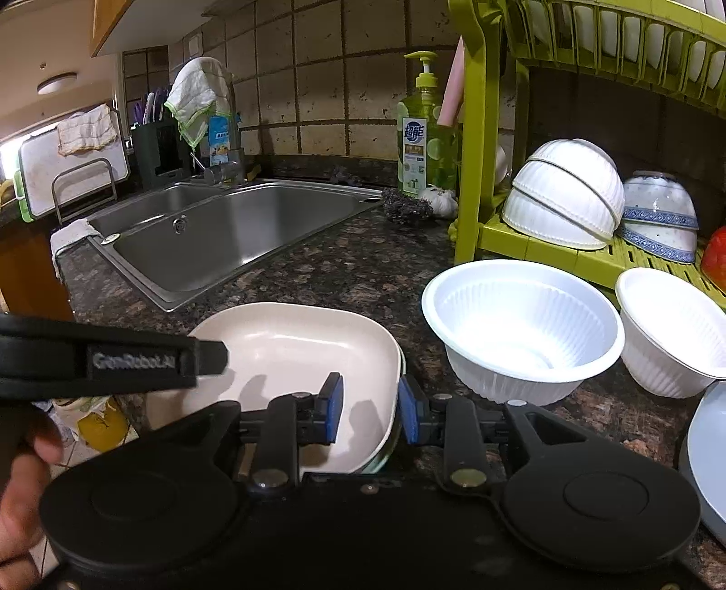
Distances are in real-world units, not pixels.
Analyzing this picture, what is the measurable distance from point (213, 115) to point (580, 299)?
2.439 ft

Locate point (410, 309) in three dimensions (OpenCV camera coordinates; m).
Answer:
(0.033, 0.010, 0.289)

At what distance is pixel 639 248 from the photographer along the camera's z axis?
275 millimetres

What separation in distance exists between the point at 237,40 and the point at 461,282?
959mm

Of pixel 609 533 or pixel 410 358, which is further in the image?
pixel 410 358

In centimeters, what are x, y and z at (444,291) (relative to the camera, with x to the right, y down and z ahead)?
(4.6, -0.4, 21.3)

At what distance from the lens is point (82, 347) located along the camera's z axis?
0.060m

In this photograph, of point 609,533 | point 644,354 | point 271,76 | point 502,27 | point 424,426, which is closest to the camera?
point 609,533

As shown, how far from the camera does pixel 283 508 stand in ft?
0.158

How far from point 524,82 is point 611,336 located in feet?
1.268

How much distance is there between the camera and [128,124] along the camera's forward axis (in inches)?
50.85

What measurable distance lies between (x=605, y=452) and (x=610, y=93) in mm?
552

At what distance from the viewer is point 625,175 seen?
0.395 m

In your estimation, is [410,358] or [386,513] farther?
[410,358]

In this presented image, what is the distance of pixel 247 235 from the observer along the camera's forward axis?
76.9 cm

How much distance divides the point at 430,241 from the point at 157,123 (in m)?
0.979

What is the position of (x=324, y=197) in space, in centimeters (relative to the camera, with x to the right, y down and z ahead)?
(-9.7, -20.5, 66.8)

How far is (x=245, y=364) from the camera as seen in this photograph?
0.596 ft

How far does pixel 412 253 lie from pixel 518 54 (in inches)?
10.33

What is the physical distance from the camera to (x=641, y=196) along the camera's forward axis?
0.872ft

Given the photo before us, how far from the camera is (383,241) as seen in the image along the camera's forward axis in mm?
416

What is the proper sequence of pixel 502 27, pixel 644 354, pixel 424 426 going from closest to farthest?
pixel 424 426
pixel 644 354
pixel 502 27

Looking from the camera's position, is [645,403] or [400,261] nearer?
[645,403]
